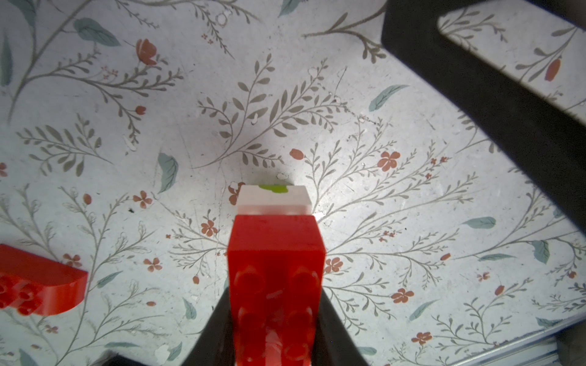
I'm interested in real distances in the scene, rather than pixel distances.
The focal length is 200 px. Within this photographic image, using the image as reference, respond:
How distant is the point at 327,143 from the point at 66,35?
14.8cm

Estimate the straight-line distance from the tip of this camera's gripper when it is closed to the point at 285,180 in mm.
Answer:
65

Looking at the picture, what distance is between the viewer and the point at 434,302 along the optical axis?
0.179m

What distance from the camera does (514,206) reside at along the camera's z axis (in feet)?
0.475

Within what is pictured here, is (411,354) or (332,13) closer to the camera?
(332,13)

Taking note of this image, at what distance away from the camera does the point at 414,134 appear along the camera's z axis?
0.408 feet

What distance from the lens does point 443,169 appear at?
0.438ft

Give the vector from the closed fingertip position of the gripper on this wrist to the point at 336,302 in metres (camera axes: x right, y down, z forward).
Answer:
(0.049, 0.047, 0.082)

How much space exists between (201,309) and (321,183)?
14.3 centimetres

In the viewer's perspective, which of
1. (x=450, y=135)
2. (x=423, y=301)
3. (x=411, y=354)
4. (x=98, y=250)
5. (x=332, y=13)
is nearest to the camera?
(x=332, y=13)

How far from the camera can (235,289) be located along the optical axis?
0.072 metres

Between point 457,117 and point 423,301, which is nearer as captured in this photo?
point 457,117

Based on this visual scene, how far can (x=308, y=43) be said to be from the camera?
0.350ft

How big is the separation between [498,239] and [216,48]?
0.231 m

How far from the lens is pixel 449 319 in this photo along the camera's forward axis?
0.187 m

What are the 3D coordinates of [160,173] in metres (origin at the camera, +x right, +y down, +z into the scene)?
(-0.076, -0.005, 0.132)

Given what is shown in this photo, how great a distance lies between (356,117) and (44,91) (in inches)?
6.98

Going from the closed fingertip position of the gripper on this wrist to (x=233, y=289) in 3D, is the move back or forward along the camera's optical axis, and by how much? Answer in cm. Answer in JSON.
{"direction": "back", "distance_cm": 2.2}

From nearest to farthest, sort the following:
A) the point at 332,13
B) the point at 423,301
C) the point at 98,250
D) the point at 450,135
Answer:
the point at 332,13
the point at 450,135
the point at 98,250
the point at 423,301

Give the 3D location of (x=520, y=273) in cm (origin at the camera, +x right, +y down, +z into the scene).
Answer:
(19.7, 7.0, 16.7)

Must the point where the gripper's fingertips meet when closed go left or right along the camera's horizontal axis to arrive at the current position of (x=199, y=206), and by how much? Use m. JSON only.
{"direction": "left", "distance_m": 0.055}

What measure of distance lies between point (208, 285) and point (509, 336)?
285 mm

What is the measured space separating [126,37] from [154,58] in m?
0.015

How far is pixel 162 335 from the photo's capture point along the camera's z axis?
0.187 m

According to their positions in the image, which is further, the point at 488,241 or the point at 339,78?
the point at 488,241

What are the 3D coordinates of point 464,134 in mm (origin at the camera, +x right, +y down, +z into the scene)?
(114, -27, 125)

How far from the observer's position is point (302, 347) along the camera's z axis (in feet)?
0.255
